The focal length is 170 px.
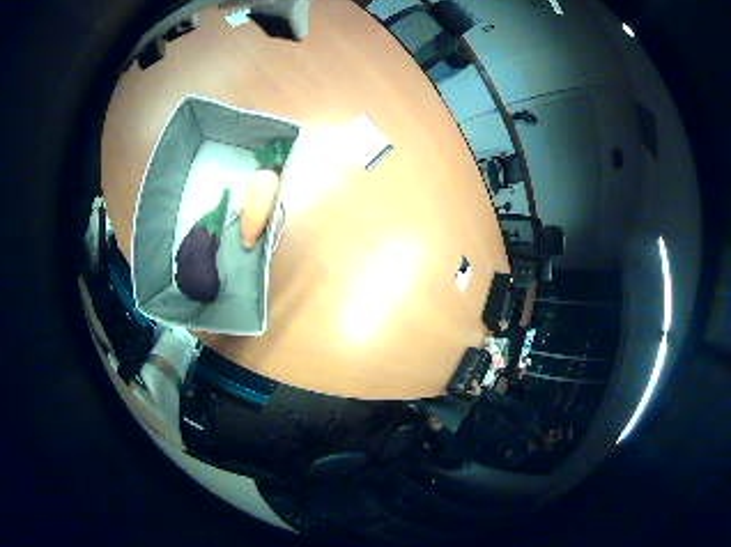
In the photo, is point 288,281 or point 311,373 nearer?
point 288,281

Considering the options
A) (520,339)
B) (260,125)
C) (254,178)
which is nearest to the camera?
(260,125)

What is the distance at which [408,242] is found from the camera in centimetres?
59.1

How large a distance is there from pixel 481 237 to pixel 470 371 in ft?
2.818

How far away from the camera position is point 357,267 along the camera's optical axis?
0.501 m

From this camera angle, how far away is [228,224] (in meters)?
0.298

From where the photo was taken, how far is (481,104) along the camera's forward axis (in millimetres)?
1140

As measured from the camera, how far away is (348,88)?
1.154 ft

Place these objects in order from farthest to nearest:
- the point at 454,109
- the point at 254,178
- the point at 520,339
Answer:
the point at 454,109
the point at 520,339
the point at 254,178

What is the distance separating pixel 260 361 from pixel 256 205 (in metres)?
0.383

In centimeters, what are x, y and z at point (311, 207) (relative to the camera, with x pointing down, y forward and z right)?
(-16.1, 40.2, -14.2)

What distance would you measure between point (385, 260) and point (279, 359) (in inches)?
16.72

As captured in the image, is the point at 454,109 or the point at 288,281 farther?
the point at 454,109

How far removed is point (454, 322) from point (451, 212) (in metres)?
0.580

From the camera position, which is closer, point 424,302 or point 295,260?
point 295,260

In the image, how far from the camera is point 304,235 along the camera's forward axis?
407 millimetres

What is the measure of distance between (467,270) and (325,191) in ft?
2.750

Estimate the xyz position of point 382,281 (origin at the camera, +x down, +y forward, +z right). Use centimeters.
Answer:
(2.7, 55.8, 5.5)

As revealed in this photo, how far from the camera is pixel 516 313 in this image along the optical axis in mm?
2218

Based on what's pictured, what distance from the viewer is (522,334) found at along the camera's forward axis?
1111 millimetres

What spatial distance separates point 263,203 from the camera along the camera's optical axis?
0.283m

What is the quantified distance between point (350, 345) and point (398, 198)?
0.512 m

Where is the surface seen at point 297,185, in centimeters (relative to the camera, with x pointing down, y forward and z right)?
(-21.1, 37.0, -17.6)
